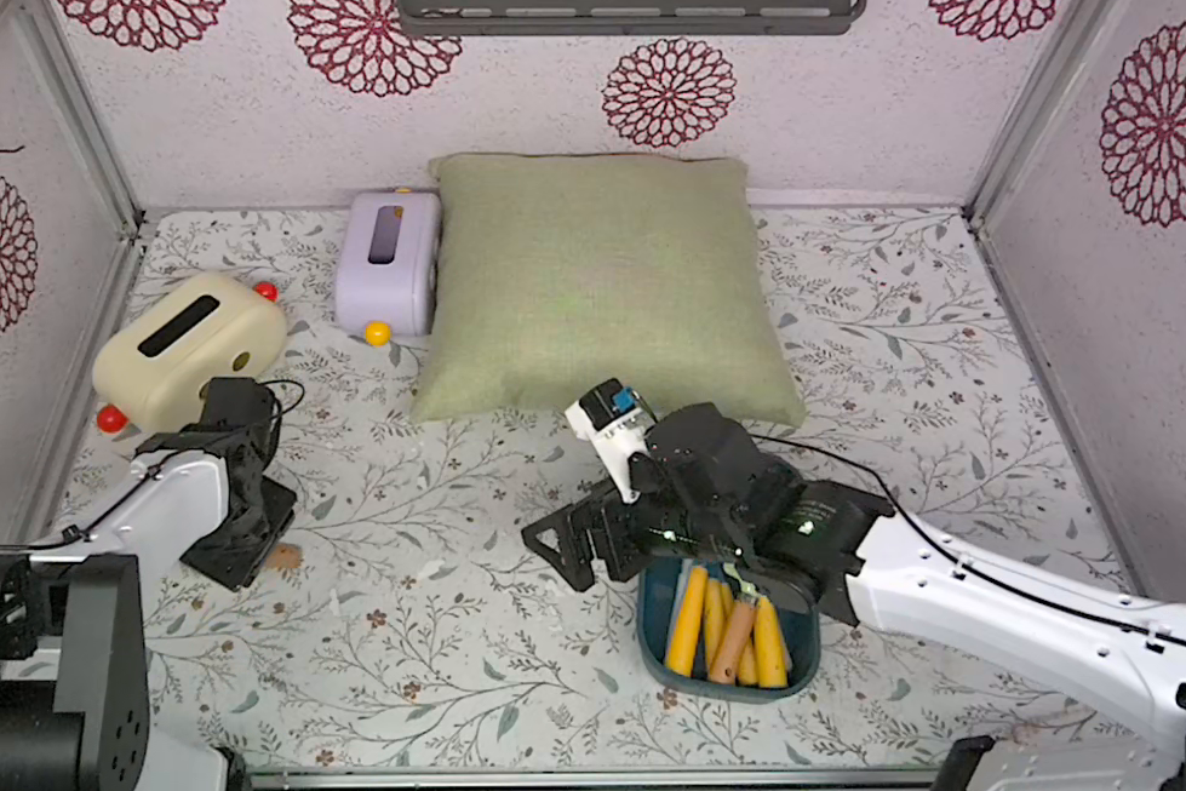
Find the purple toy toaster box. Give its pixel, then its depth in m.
(391, 248), 1.061 m
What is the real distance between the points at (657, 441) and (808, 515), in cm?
11.0
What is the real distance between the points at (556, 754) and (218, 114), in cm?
84.0
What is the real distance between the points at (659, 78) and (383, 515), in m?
0.63
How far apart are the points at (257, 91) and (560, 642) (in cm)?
74.7
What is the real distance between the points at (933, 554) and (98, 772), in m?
0.47
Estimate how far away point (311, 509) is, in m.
0.96
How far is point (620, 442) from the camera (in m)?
0.71
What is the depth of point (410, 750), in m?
0.81
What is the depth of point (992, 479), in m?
0.99
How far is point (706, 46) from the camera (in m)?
1.11
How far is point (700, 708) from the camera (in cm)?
83.3
